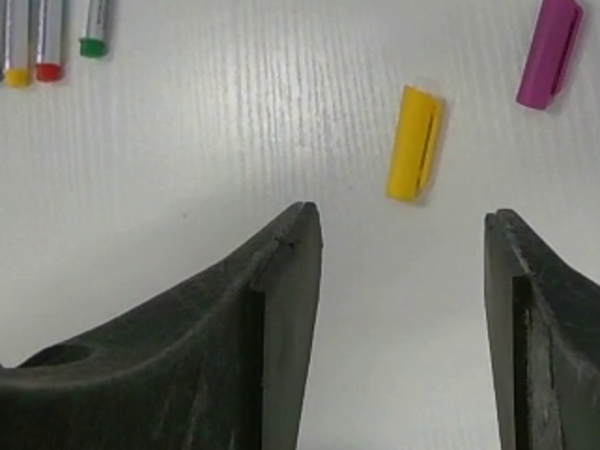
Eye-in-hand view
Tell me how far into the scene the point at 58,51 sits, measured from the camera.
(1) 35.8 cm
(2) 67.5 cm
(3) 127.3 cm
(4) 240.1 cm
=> 1
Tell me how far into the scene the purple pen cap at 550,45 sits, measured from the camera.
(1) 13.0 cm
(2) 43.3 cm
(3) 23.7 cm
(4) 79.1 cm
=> 3
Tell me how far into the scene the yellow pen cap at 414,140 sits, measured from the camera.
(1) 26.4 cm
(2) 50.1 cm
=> 1
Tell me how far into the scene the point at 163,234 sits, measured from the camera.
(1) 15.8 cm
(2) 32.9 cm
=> 2
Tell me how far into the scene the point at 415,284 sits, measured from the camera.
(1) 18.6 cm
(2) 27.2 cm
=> 2
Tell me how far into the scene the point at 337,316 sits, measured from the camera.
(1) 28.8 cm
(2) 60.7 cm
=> 1
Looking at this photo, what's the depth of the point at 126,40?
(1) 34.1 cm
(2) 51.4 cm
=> 1
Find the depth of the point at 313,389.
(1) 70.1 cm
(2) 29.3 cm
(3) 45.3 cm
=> 2
